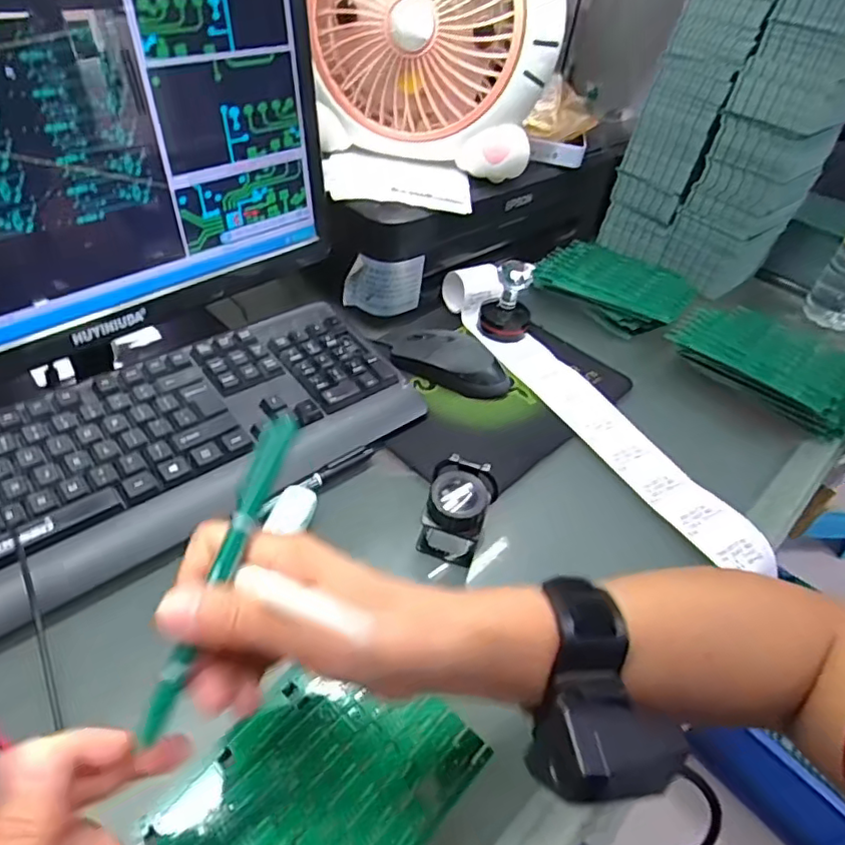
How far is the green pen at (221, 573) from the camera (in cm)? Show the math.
Edges: (286, 414), (140, 748)
Real size across the line of sight ~ 15.4 cm
Size in pixels = sqrt((286 - 140)**2 + (748 - 414)**2) = 365 px
Focal length ~ 600 px
Depth = focal length * real size / size in pixels = 600 * 15.4 / 365 = 25.3 cm
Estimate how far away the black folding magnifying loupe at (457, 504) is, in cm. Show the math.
Edges: (471, 462), (439, 559)
Real size across the line of sight ~ 7.1 cm
Size in pixels = sqrt((471 - 439)**2 + (559 - 462)**2) = 102 px
Depth = focal length * real size / size in pixels = 600 * 7.1 / 102 = 41.8 cm
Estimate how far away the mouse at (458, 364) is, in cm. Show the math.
Edges: (399, 337), (512, 385)
Real size across the line of sight ~ 11.6 cm
Size in pixels = sqrt((512 - 399)**2 + (385 - 337)**2) = 123 px
Depth = focal length * real size / size in pixels = 600 * 11.6 / 123 = 56.6 cm
